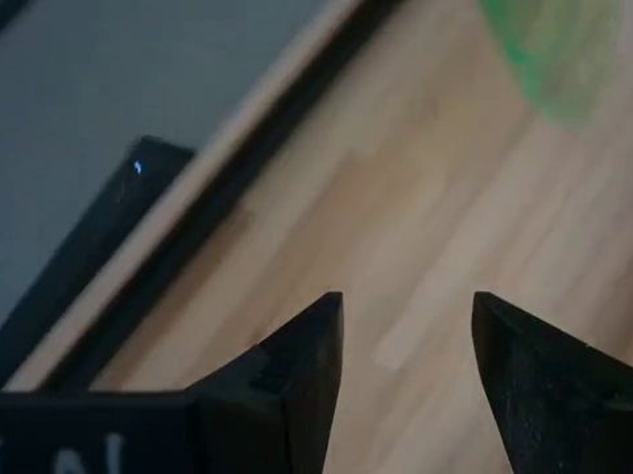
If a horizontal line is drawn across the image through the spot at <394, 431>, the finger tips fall above it.
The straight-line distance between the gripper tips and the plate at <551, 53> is 29.5 cm.
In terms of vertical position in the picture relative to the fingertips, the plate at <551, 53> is further up.
